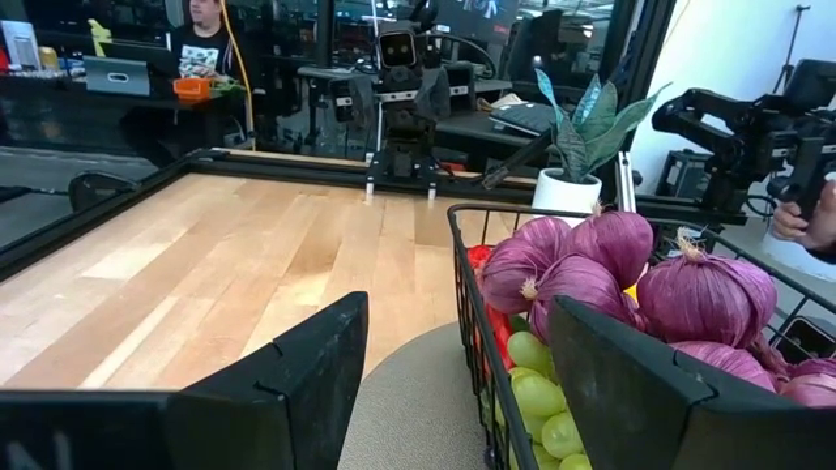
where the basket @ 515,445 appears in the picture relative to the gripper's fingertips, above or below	below
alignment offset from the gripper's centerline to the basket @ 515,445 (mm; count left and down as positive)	-23, 63
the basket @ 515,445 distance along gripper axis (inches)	0.7
